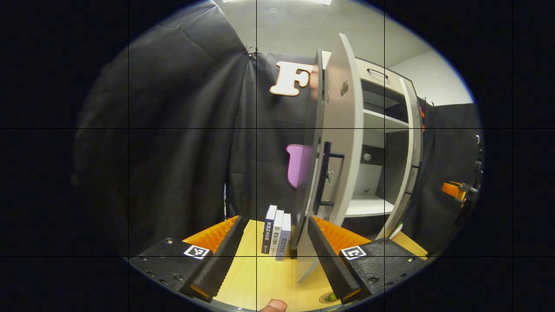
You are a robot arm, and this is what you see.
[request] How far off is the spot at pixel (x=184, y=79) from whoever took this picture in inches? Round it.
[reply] 14 in
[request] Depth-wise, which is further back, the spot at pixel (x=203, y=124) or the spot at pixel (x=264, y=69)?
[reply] the spot at pixel (x=264, y=69)
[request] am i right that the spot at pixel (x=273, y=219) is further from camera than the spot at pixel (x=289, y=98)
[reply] no
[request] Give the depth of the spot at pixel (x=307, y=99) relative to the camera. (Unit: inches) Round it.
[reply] 29 in
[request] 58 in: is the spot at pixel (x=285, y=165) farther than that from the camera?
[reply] no
